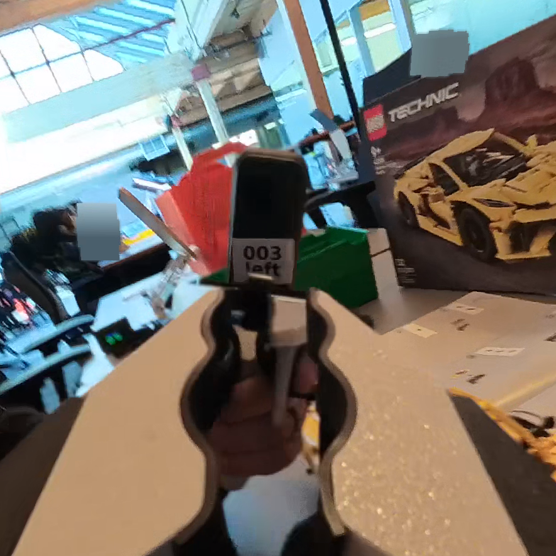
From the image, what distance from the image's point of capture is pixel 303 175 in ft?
1.027

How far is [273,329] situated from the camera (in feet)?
0.574

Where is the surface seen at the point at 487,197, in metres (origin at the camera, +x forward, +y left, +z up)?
(0.591, -0.237, 0.084)

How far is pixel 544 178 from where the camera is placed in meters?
0.527

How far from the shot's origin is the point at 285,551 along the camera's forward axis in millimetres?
317

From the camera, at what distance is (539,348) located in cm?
42.4

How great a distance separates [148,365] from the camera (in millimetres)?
101

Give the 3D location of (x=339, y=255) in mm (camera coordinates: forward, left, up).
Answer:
(739, -88, 25)

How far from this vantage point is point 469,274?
651 mm

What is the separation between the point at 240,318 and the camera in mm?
238

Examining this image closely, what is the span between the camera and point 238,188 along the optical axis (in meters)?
0.317
